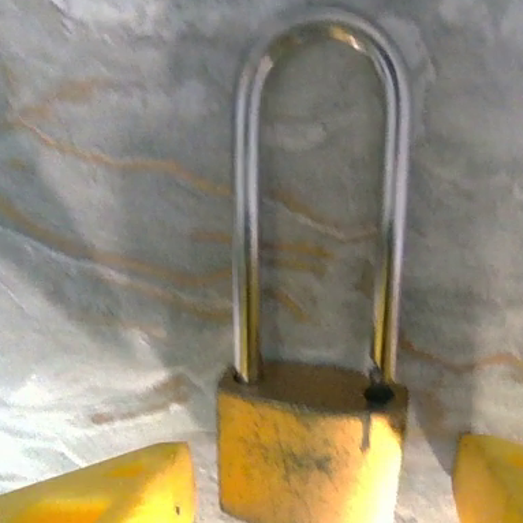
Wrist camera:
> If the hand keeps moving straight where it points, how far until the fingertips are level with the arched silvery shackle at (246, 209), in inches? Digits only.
0.3
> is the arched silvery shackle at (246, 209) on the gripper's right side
no
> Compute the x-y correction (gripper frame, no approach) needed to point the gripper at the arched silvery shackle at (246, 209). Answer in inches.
0.5 to the left, 1.8 up
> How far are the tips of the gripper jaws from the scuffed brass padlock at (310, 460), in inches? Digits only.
0.5
